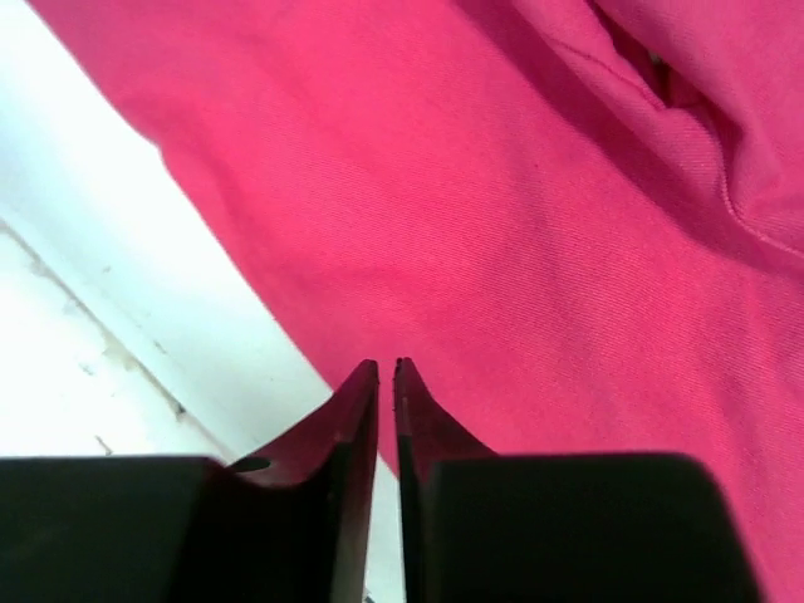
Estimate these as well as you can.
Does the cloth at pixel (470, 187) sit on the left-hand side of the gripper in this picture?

no

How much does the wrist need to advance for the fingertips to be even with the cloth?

10.9 cm

